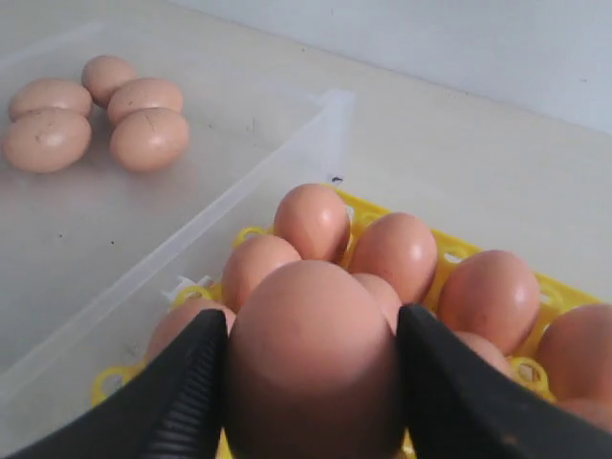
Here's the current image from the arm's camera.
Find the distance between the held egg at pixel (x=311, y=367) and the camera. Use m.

about 0.091 meters

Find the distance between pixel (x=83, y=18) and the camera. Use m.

about 0.535 meters

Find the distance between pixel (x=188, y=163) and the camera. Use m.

about 0.361 meters

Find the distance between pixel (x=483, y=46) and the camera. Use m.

about 0.437 meters

